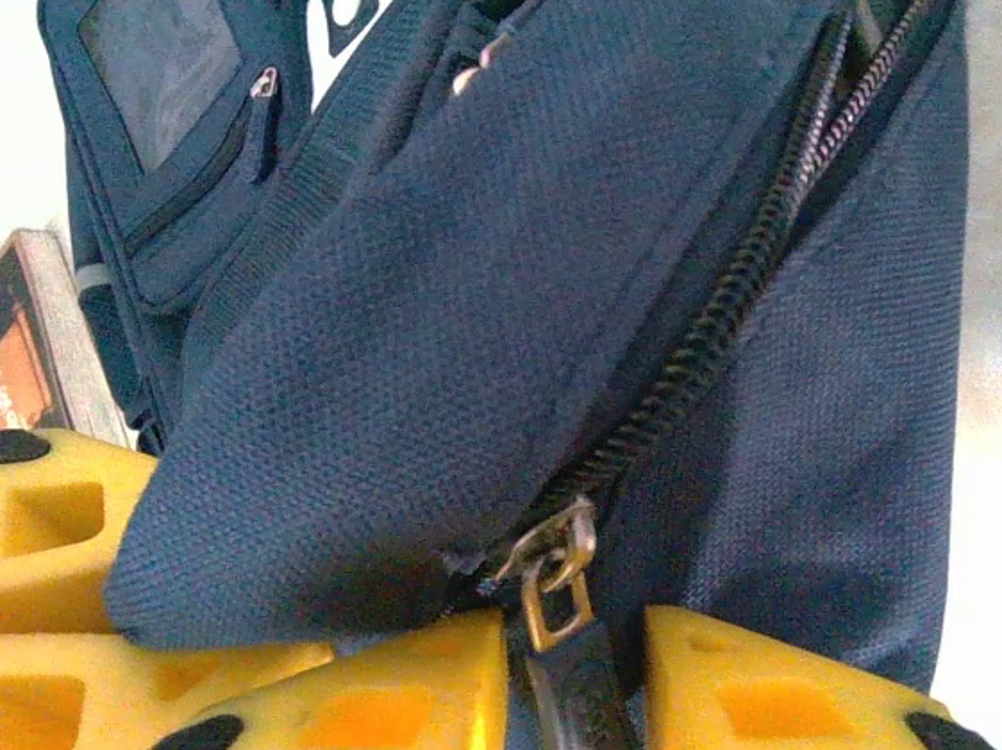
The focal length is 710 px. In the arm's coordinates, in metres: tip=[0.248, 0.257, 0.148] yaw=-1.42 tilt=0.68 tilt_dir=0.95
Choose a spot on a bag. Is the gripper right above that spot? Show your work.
Bag: at (502, 300)
Going straight down, the gripper lands at: (576, 640)
Error right in the picture ≈ 0.002 m
Error up in the picture ≈ 0.043 m
Picture right, in the arm's axes = (cos(yaw), sin(yaw)) = (cos(-1.42), sin(-1.42)) = (0.150, -0.989)
Picture up, in the arm's axes = (-sin(yaw), cos(yaw)) = (0.989, 0.150)
Move = error right · picture right + error up · picture up = 0.002 · (0.150, -0.989) + 0.043 · (0.989, 0.150) = (0.043, 0.004) m
Target = tip + move = (0.248, 0.257) + (0.043, 0.004) = (0.291, 0.261) m
Distance to move = √(0.043² + 0.004²) = 0.043 m
Lined up (within 0.02 m)? 0.043 ≥ 0.02, so no
